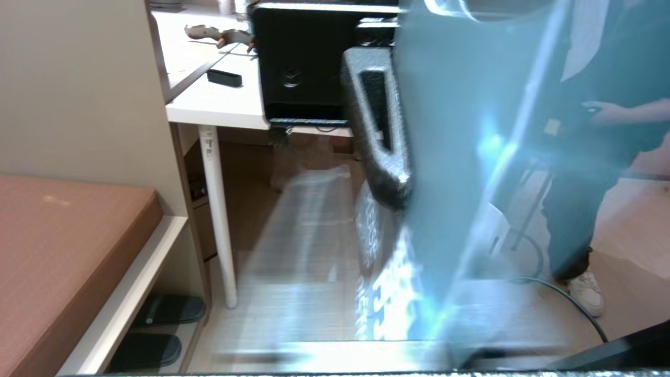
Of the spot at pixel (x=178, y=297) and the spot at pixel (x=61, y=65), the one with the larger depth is the spot at pixel (x=178, y=297).
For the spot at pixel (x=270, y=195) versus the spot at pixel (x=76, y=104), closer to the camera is the spot at pixel (x=76, y=104).
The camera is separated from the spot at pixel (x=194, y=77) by 83 centimeters.
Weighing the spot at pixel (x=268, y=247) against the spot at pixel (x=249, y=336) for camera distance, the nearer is the spot at pixel (x=249, y=336).
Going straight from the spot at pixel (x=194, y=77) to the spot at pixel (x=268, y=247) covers 75 centimeters.
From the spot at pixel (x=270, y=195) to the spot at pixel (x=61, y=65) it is 107 centimeters.
